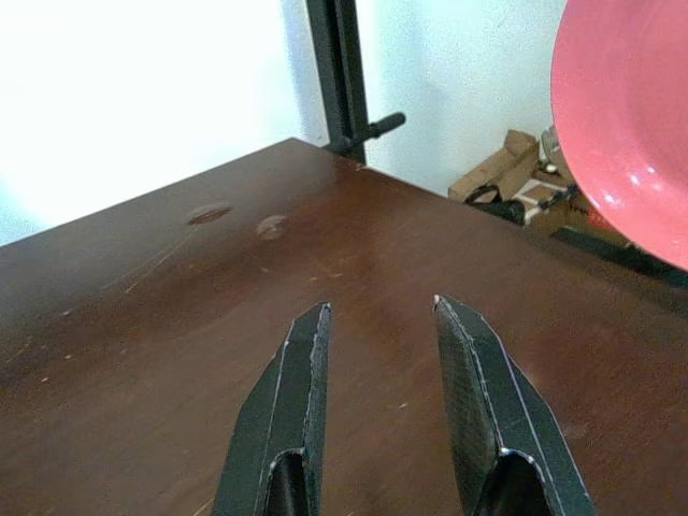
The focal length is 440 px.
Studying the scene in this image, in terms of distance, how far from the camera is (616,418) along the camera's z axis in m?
0.203

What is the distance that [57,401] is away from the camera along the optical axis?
269mm

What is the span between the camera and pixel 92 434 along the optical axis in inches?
9.54

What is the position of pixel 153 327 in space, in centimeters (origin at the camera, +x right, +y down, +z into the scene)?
(-14.2, 5.3, 31.5)

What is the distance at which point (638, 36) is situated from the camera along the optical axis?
0.251 m

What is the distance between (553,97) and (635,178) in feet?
0.245

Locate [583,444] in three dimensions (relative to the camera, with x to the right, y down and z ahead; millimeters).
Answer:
(108, 87, 196)

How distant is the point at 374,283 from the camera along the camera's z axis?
0.318 m

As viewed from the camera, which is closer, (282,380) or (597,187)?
(282,380)

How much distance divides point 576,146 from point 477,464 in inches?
10.48

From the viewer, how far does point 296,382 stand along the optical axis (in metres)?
0.078

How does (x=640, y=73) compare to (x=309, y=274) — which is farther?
(x=309, y=274)

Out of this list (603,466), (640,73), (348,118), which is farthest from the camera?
(348,118)

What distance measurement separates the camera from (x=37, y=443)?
0.244 metres

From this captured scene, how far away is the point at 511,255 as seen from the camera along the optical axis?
1.048 ft

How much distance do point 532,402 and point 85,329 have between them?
13.55 inches

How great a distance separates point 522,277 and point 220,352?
0.685 ft

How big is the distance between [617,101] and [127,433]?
352mm

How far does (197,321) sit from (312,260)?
0.332 feet

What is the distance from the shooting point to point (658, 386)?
0.214m

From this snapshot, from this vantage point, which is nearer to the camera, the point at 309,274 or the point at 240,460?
the point at 240,460

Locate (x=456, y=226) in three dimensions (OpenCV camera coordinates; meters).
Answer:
(0.092, -0.024, 0.363)

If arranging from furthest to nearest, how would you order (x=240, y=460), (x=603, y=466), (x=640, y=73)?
(x=640, y=73) > (x=603, y=466) > (x=240, y=460)
